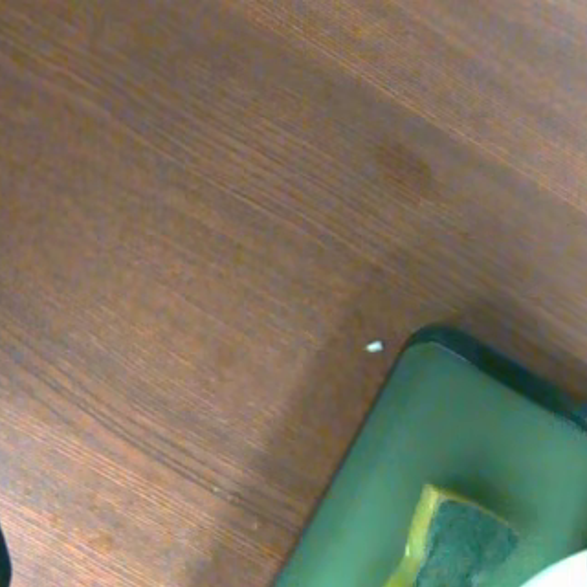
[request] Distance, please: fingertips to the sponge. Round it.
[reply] 28 cm
